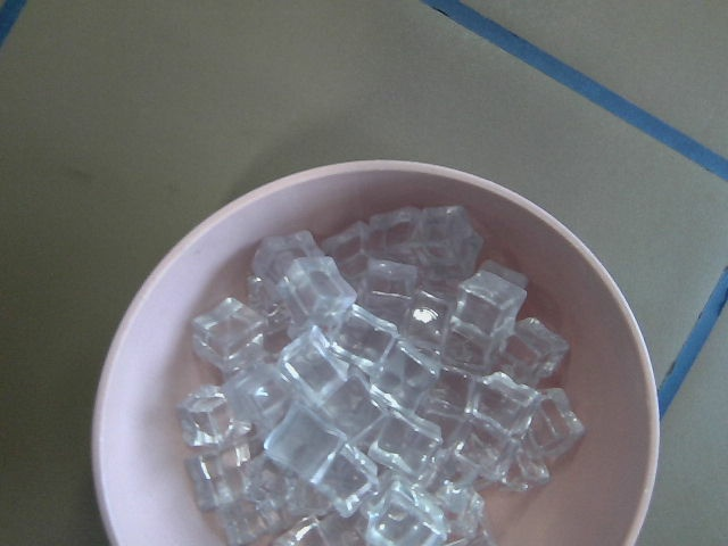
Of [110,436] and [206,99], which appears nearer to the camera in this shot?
[110,436]

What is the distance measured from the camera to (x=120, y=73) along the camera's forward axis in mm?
271

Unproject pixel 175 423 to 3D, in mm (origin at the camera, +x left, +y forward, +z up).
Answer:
(82, 228, -66)

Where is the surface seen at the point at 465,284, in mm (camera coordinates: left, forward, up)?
(-41, 217, -6)

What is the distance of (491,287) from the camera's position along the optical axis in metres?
0.22

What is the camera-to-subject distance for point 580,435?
227 millimetres

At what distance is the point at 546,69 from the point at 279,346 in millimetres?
202

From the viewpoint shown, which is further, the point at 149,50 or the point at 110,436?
the point at 149,50

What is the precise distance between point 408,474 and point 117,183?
0.667 ft

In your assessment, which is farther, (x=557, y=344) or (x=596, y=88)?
(x=596, y=88)

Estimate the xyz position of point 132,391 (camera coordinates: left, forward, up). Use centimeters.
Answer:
(8.7, 19.6, -4.5)

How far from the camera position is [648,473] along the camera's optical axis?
19.2 centimetres

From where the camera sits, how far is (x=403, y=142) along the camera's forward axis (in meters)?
0.28

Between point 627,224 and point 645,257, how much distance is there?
2.1cm

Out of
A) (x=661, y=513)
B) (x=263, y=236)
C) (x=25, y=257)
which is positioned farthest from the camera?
(x=661, y=513)

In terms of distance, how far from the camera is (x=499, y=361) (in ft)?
0.76

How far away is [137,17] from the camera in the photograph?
0.27 m

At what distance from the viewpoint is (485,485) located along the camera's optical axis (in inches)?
9.39

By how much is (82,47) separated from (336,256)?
0.577 feet

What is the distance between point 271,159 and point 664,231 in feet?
0.71

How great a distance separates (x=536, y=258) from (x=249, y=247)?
0.12 metres

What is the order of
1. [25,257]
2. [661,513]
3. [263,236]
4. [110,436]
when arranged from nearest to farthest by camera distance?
[110,436]
[263,236]
[25,257]
[661,513]

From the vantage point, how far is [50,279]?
0.893ft
